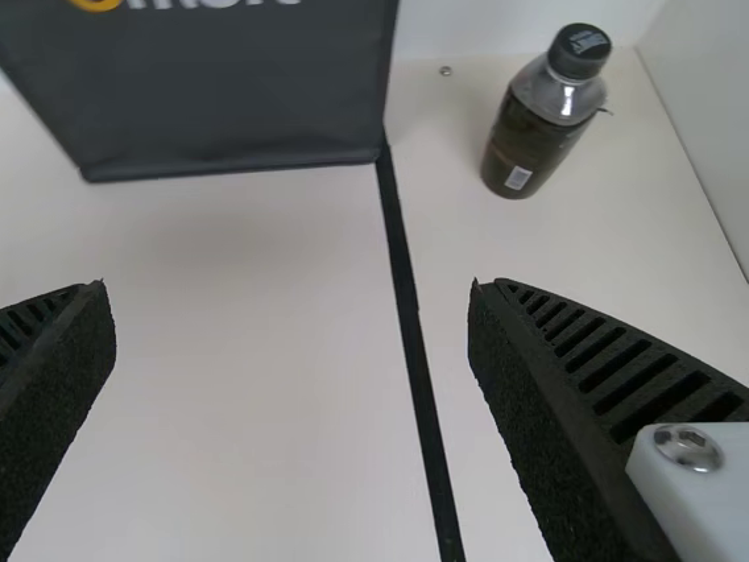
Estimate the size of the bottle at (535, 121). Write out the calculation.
Actual span ≈ 16.3 cm
Opposite edges: (488, 186), (602, 32)
Span in pixels = sqrt((602 - 488)^2 + (186 - 32)^2) = 192 px
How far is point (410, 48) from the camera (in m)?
0.566
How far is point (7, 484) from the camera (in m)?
0.075
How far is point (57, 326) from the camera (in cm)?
9.4
